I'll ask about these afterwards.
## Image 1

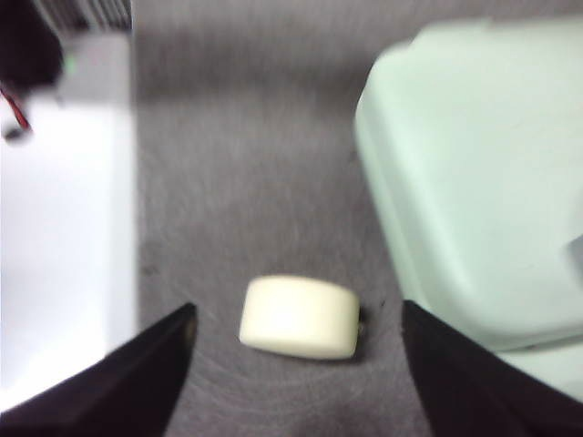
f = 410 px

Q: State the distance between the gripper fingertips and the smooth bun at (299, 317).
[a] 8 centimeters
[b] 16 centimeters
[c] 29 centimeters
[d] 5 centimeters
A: [a]
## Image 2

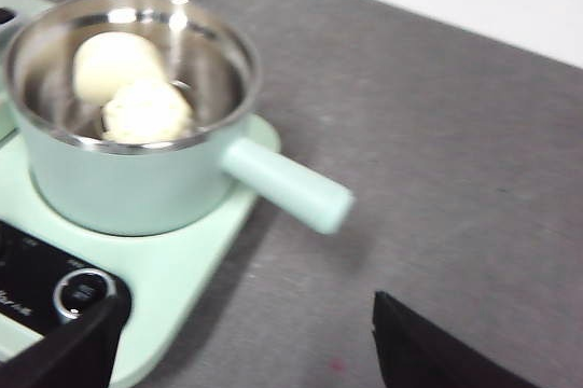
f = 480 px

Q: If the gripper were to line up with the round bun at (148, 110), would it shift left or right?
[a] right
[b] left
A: [b]
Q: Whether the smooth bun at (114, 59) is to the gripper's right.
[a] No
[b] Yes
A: [a]
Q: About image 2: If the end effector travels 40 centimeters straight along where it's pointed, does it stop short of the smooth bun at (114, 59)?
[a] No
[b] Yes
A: [a]
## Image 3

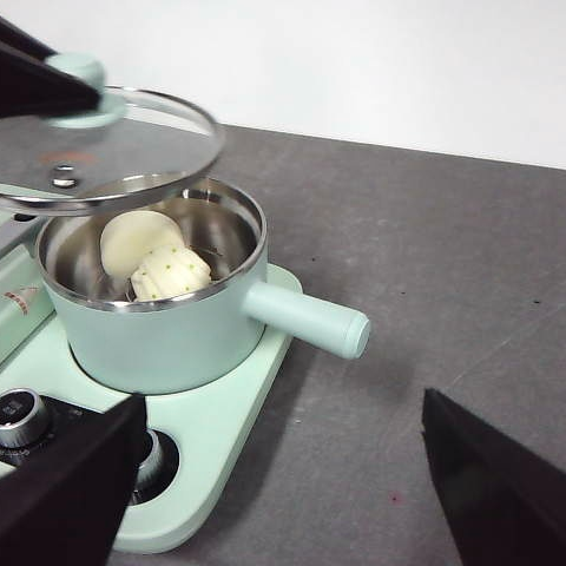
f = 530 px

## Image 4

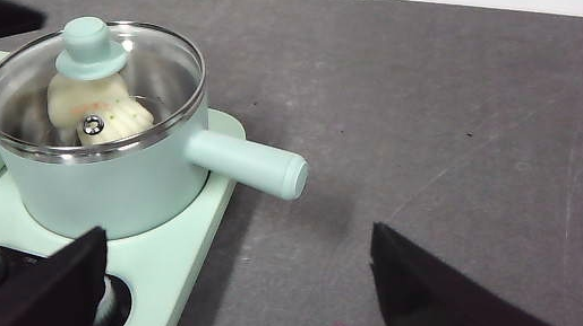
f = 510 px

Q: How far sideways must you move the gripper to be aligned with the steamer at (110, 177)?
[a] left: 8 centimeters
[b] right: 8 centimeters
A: [a]
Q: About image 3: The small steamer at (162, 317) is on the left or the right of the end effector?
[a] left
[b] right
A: [a]
